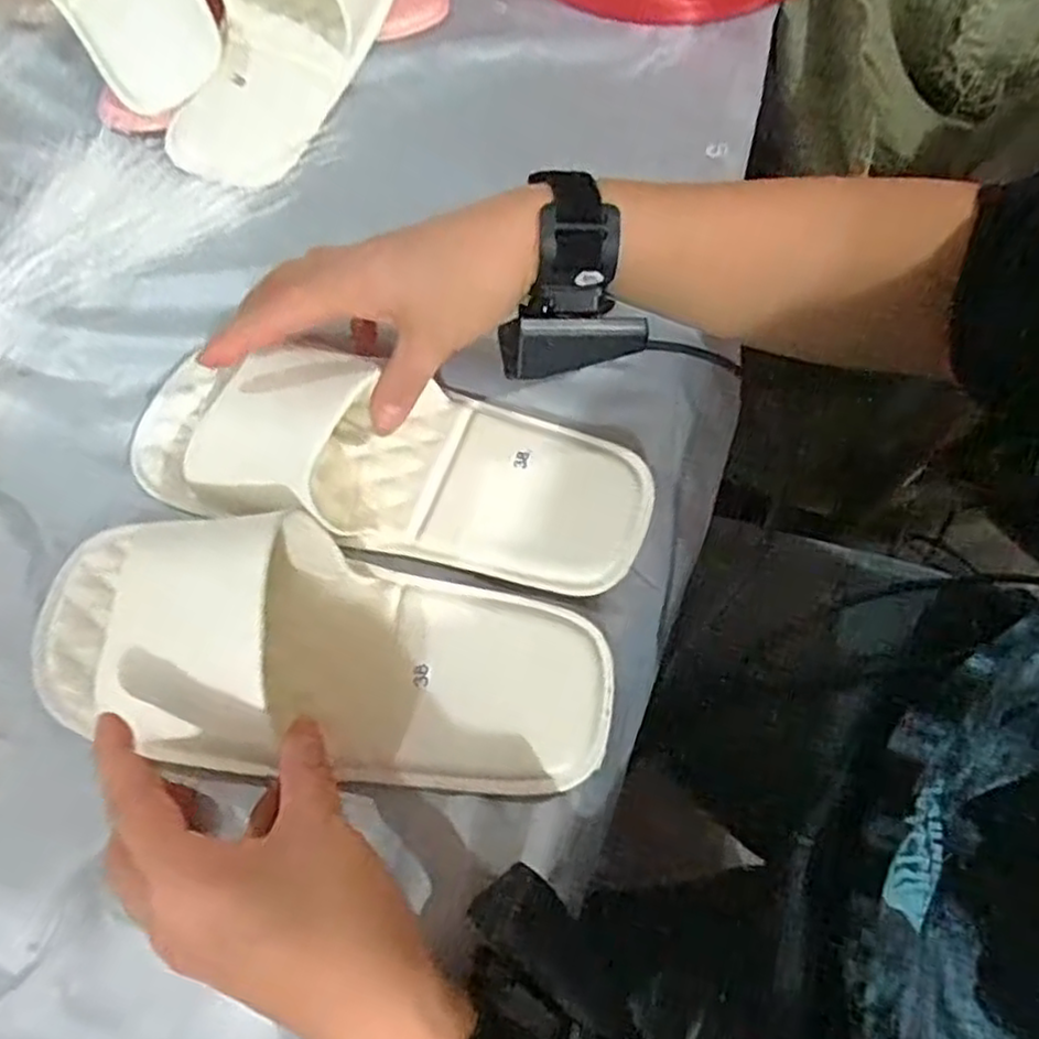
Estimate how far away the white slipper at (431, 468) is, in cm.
39.5
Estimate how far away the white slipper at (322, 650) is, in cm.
35.7
